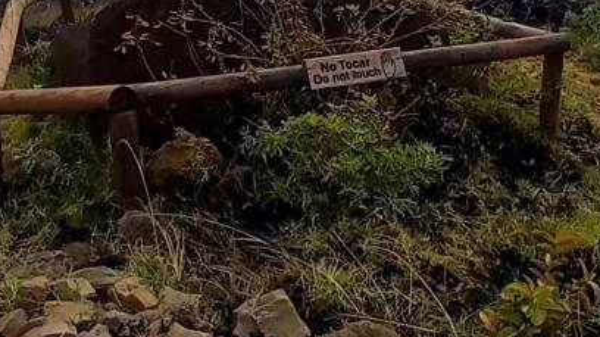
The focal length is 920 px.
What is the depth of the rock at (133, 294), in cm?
295.3
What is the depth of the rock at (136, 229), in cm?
342.0
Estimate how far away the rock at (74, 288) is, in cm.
300.6
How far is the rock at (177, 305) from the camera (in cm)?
289.6
